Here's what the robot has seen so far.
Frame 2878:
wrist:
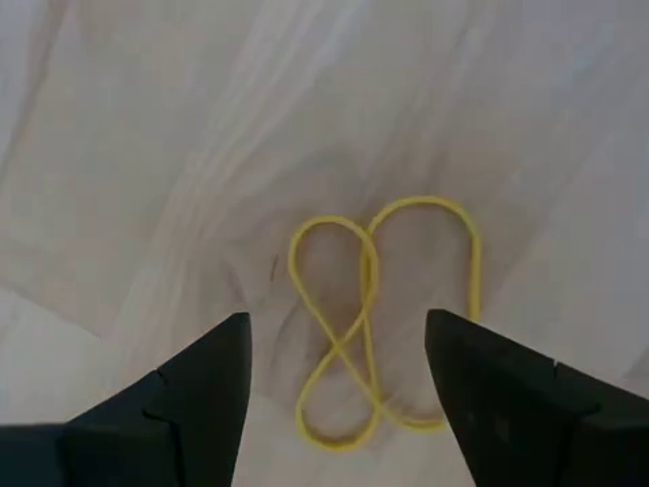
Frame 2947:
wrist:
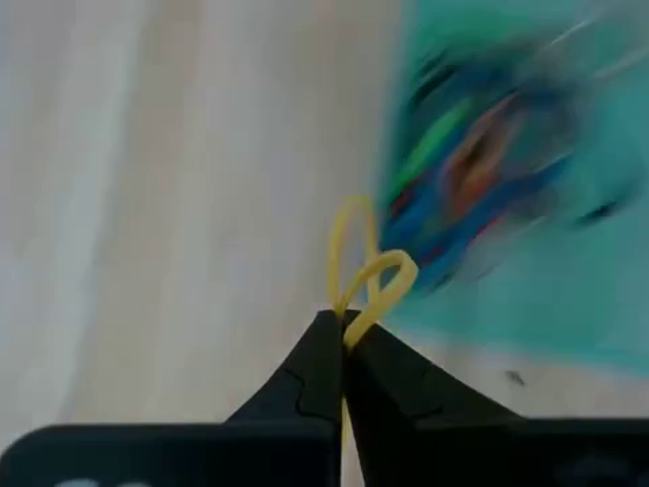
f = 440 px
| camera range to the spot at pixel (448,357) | 0.29 m |
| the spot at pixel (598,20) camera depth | 0.31 m |
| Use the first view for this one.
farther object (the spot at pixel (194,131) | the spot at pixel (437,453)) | The spot at pixel (437,453) |
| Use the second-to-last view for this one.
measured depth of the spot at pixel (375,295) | 0.13 m |
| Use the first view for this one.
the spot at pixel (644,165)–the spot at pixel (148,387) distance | 0.13 m |
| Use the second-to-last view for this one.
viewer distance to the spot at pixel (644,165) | 0.12 m |
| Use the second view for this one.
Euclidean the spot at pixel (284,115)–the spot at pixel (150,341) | 0.17 m |
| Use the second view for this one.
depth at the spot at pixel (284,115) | 0.30 m |
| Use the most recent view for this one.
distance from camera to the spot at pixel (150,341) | 0.28 m |
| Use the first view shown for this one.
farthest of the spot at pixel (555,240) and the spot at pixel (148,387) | The spot at pixel (555,240) |
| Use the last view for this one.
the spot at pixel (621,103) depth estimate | 0.30 m |
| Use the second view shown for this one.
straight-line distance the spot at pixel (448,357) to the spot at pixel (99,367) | 0.23 m |
